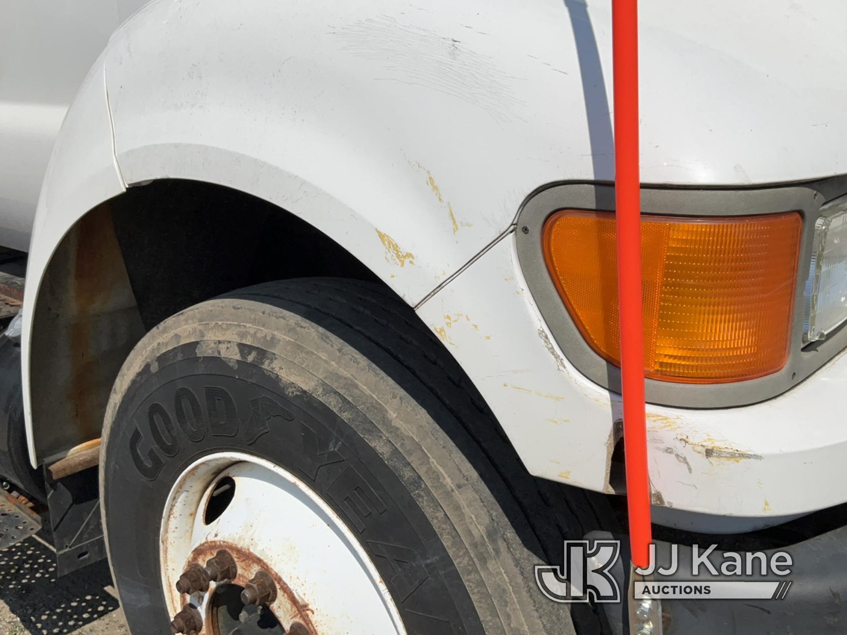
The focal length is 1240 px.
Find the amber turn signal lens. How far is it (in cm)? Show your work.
Position in the image: (685, 291)
Opposite edges: (548, 266), (792, 306)
Apparent size = sqrt((792 - 548)^2 + (306 - 266)^2) = 247 px
Actual size ≈ 24.0 cm
Distance = focal length * actual size / apparent size = 1240 * 24.0 / 247 = 120.5 cm
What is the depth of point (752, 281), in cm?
119.4
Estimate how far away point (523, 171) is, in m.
1.213
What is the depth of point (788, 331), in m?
1.220
